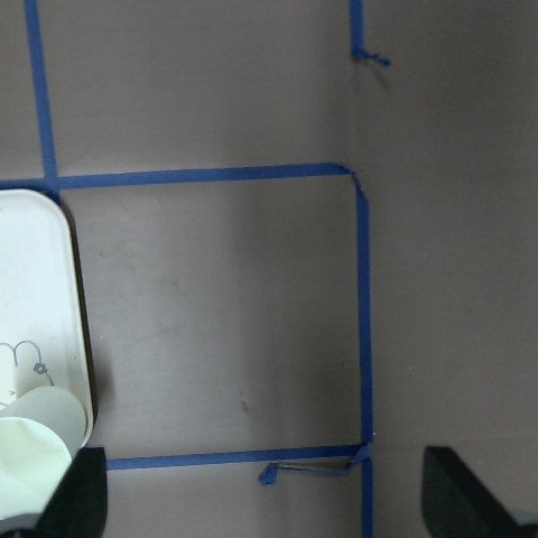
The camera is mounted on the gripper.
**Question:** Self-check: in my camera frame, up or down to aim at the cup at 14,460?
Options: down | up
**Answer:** down

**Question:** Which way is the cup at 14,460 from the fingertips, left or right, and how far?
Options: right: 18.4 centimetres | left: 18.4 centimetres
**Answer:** left: 18.4 centimetres

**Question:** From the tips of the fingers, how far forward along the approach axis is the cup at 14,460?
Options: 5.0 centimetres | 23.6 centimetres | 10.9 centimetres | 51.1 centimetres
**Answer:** 23.6 centimetres

